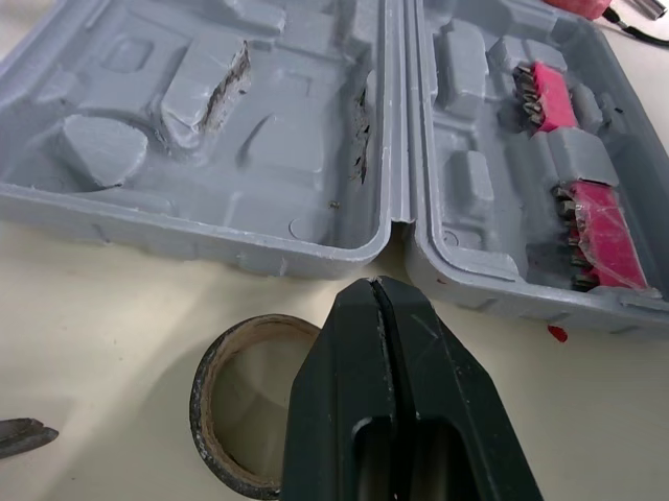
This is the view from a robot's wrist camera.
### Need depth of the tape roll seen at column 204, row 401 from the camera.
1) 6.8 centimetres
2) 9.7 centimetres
2)

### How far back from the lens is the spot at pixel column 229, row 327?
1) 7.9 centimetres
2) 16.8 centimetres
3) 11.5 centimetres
3)

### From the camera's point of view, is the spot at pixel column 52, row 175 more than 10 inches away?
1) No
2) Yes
1)

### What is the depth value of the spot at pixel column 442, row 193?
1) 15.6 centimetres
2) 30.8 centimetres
1)

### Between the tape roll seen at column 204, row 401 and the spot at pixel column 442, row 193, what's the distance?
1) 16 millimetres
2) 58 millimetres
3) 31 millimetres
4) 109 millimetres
4)

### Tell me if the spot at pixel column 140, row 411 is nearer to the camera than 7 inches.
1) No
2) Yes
2)

